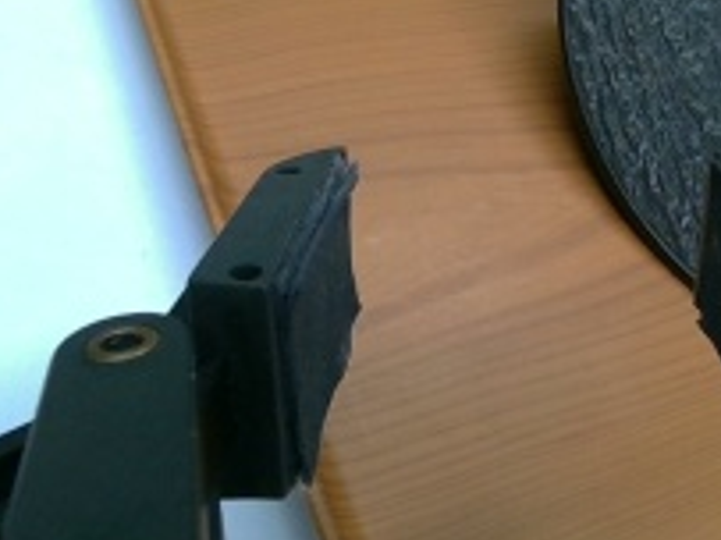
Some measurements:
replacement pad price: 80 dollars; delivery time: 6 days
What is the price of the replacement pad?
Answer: 80 dollars
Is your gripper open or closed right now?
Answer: My gripper is open.
Say how far the point @ (438, 72) is from point (477, 360). Reply in plain English.
Answer: Approximately 9.1cm.
What distance is point (314, 396) from the camera at? Reply in plain English.
Answer: 9.0cm, roughly.
Which is the closer of the two, point (555, 51) or point (687, 229)? Reply in plain English.
Answer: That would be point (687, 229).
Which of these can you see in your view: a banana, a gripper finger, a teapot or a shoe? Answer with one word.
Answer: Finger
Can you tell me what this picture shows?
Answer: It shows black gripper fingers above a light brown wood-grain surface, with part of a round, dark, textured object at the upper right and a pale area on the left.
